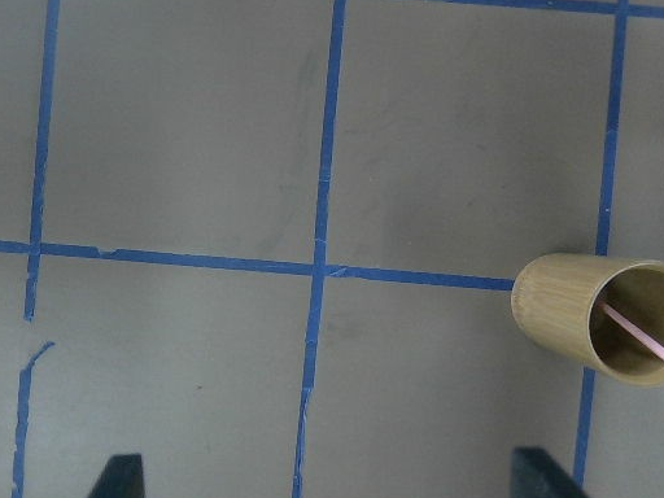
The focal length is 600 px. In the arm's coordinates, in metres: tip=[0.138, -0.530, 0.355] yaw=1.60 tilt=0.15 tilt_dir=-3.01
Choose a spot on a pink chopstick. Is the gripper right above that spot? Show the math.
Pink chopstick: pixel (646, 340)
Where the gripper would land: (302, 327)
Error right in the picture ≈ 0.230 m
Error up in the picture ≈ -0.004 m
Picture right, in the arm's axes = (cos(yaw), sin(yaw)) = (cos(1.60), sin(1.60)) = (-0.029, 1.000)
Picture up, in the arm's axes = (-sin(yaw), cos(yaw)) = (-1.000, -0.029)
Move = error right × picture right + error up × picture up = 0.230 × (-0.029, 1.000) + (-0.004) × (-1.000, -0.029) = (-0.003, 0.230) m
New position = tip + move = (0.138, -0.530) + (-0.003, 0.230) = (0.135, -0.300) m
Distance to move = √((-0.003)² + 0.230²) = 0.230 m
Lined up (within 0.02 m)? 0.230 ≥ 0.02, so no
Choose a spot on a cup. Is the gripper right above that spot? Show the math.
Cup: pixel (559, 288)
Where the gripper would land: (302, 327)
Error right in the picture ≈ 0.184 m
Error up in the picture ≈ 0.032 m
Picture right, in the arm's axes = (cos(yaw), sin(yaw)) = (cos(1.60), sin(1.60)) = (-0.029, 1.000)
Picture up, in the arm's axes = (-sin(yaw), cos(yaw)) = (-1.000, -0.029)
Move = error right × picture right + error up × picture up = 0.184 × (-0.029, 1.000) + 0.032 × (-1.000, -0.029) = (-0.037, 0.183) m
New position = tip + move = (0.138, -0.530) + (-0.037, 0.183) = (0.101, -0.347) m
Distance to move = √((-0.037)² + 0.183²) = 0.187 m
Lined up (within 0.02 m)? 0.187 ≥ 0.02, so no
